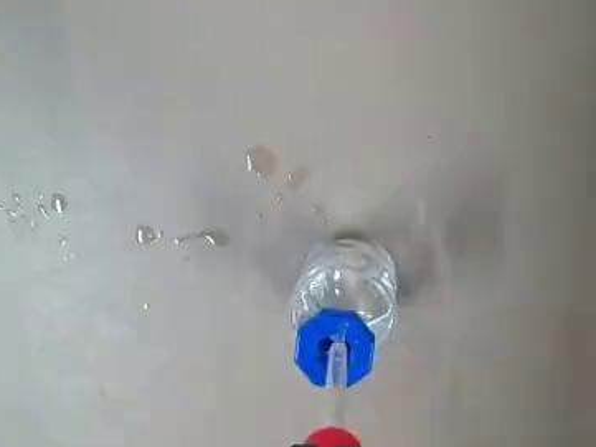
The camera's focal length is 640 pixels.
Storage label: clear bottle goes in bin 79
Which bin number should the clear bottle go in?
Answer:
The clear bottle should go in bin 79.
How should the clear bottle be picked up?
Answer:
Grip it gently around its sides and keep it upright, as it may be wet and slippery.
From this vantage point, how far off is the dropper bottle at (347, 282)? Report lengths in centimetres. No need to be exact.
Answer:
31
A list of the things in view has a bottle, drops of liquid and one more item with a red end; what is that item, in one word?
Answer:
Dropper
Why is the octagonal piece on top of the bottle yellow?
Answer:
The octagonal piece on the bottle is blue, not yellow.
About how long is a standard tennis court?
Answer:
About 24 metres
